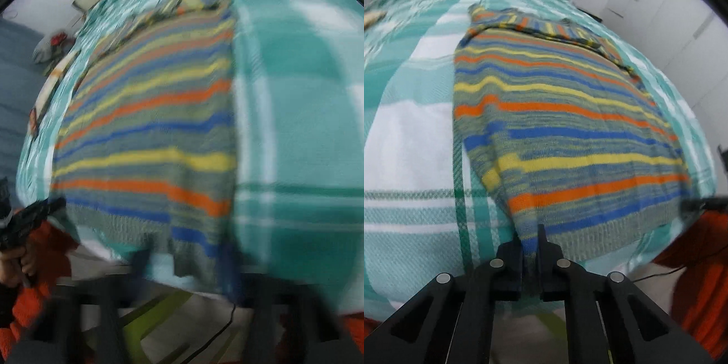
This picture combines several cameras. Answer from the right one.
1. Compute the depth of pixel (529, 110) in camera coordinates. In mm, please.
137 mm.
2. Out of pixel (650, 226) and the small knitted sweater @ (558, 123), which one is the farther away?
Pixel (650, 226).
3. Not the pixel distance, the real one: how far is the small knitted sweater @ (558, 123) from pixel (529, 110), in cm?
2.7 cm.
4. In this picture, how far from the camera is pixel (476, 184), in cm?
10.7 cm.
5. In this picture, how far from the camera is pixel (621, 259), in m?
0.150 m.
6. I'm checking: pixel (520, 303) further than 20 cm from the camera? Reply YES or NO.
NO.
